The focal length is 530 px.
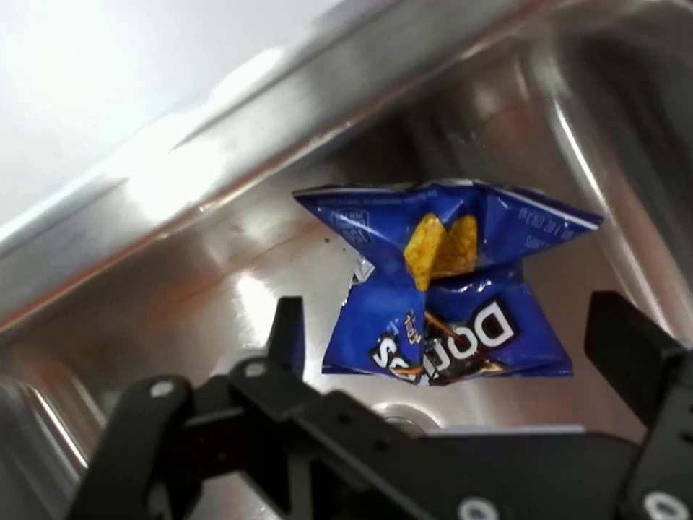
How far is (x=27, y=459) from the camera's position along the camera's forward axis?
0.331m

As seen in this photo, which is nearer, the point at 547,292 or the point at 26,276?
the point at 26,276

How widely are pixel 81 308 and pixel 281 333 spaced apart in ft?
0.780

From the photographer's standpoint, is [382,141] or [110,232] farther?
[382,141]

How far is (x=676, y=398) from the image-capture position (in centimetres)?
9.3

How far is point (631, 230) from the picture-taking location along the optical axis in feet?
0.881

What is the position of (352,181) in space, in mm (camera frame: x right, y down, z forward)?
(3, -43, 288)

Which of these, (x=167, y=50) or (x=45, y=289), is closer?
(x=167, y=50)

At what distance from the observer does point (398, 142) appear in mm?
280

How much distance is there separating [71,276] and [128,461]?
15.3 centimetres

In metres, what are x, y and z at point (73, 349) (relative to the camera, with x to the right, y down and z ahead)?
(-0.174, 0.057, 0.337)

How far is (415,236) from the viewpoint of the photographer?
210 mm

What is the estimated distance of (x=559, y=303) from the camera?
0.284m

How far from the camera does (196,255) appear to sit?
0.314 metres

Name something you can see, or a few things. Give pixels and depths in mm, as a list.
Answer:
- snack (450, 289): 215 mm

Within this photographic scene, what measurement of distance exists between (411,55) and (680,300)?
200mm

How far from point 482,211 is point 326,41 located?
0.087 metres

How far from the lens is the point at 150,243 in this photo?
0.209 meters
